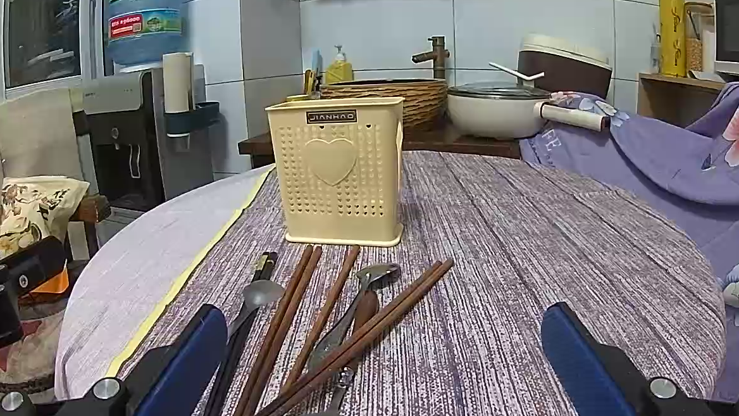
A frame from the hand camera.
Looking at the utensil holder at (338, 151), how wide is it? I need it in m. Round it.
0.13 meters.
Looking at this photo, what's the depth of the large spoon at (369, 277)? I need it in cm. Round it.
34 centimeters.
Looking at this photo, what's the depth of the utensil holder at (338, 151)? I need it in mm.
396 millimeters.
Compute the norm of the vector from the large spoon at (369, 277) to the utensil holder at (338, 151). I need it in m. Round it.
0.13 meters.
